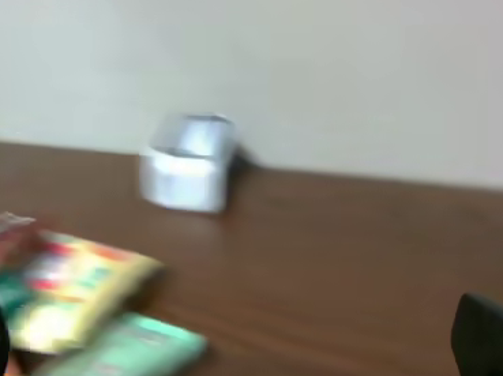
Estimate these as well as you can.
**which direction should the robot hand go, and how much, to face the green packet at (111, 367) straight on
Answer in centimetres. Use a full sentence.**
To aim the arm at the green packet at (111, 367), jog it 6.9 cm left and 14.6 cm down.

**Does the end effector have to travel left to line up with the scanner at (188, 162)?**
Yes.

**is the yellow packet at (70, 294) left of the jaws**
Yes.

